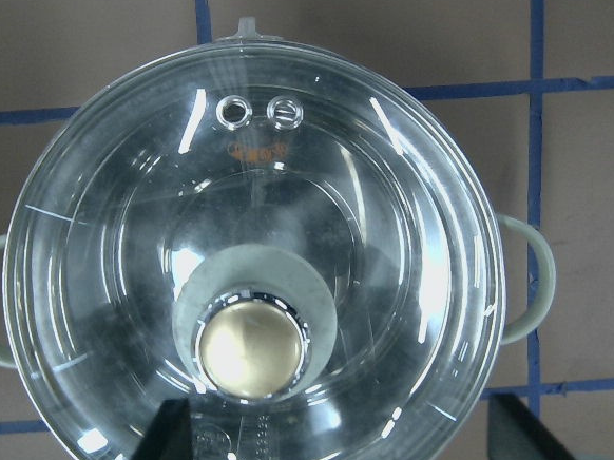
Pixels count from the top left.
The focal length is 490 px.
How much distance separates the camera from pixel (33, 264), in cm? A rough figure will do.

Roughly 23 centimetres.

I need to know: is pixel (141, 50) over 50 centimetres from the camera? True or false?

False.

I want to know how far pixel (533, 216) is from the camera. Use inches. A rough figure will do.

Roughly 15 inches.

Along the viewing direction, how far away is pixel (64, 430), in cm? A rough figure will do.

Roughly 24 centimetres.

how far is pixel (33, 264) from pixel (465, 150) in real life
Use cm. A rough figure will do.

Roughly 29 centimetres.

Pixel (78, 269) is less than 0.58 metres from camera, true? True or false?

True.

